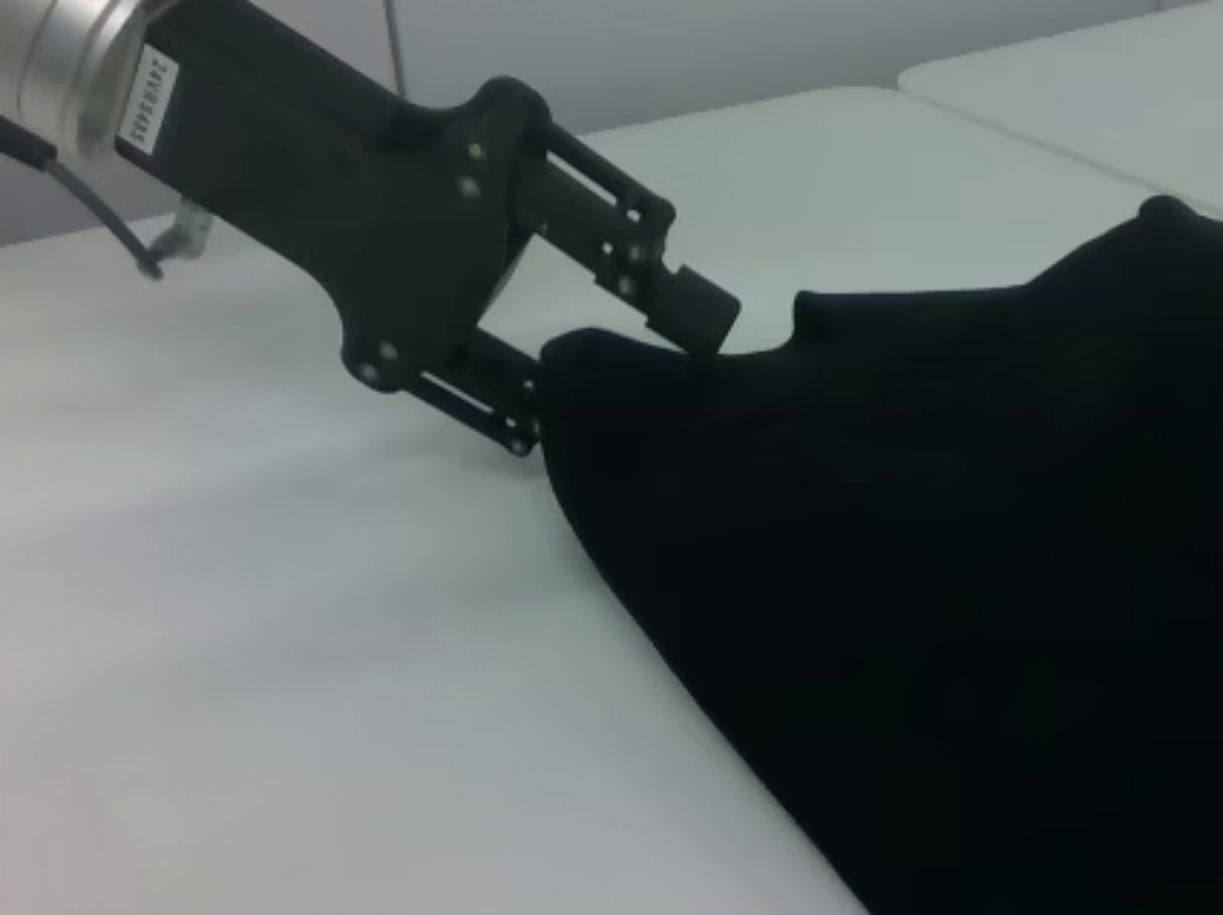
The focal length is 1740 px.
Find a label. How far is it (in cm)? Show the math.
Location: (156, 73)
Edge pixels: (134, 144), (163, 56)
Size in the image = √((163 - 134)² + (144 - 56)²) = 93 px
Physical size ≈ 2.2 cm
Depth = focal length × physical size / size in the image = 1740 × 2.2 / 93 = 41.2 cm
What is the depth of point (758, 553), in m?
0.40
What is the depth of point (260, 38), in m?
0.40
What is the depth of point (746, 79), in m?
0.82
